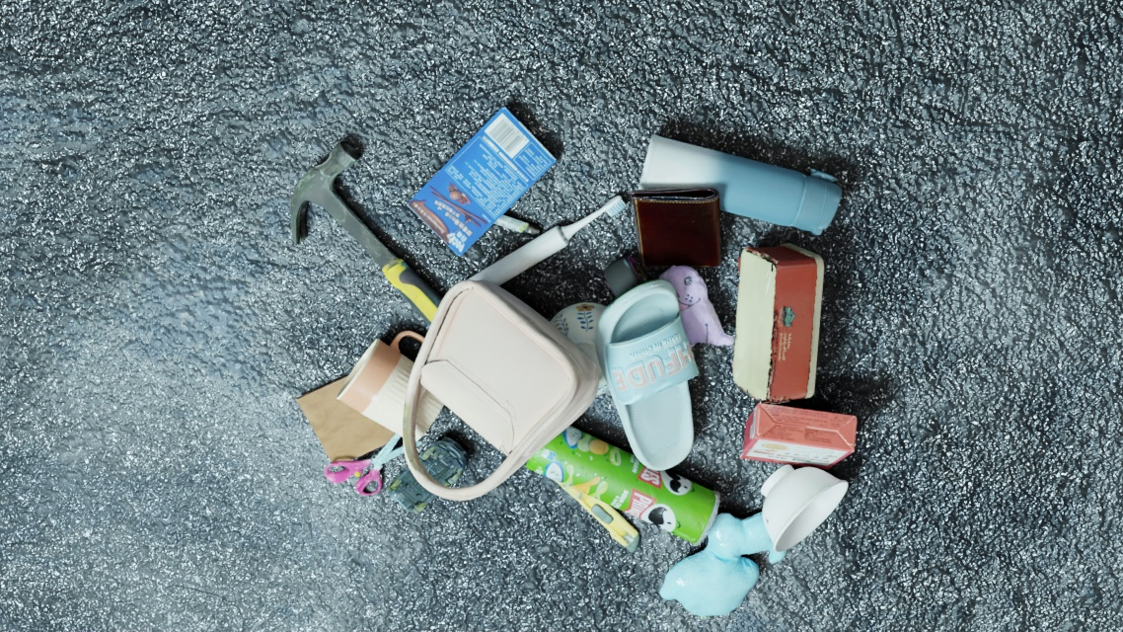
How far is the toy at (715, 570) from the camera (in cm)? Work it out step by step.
Edge pixels: (762, 515), (680, 603)
Real size across the line of sight ≈ 15.1 cm
Size in the image = √((762 - 680)² + (603 - 515)²) = 120 px
Focal length ≈ 910 px
Depth = focal length × real size / size in the image = 910 × 15.1 / 120 = 114.5 cm
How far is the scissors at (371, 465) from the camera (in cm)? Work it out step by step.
Edge pixels: (328, 480), (403, 448)
Real size across the line of sight ≈ 10.3 cm
Size in the image = √((403 - 328)² + (480 - 448)²) = 82 px
Depth = focal length × real size / size in the image = 910 × 10.3 / 82 = 114.3 cm
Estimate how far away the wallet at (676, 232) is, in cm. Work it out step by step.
Edge pixels: (636, 226), (720, 226)
Real size across the line of sight ≈ 9.4 cm
Size in the image = 720 - 636 = 84 px
Depth = focal length × real size / size in the image = 910 × 9.4 / 84 = 101.8 cm
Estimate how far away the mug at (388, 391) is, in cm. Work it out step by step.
Edge pixels: (421, 336), (371, 420)
Real size across the line of sight ≈ 11.8 cm
Size in the image = √((421 - 371)² + (420 - 336)²) = 98 px
Depth = focal length × real size / size in the image = 910 × 11.8 / 98 = 109.6 cm
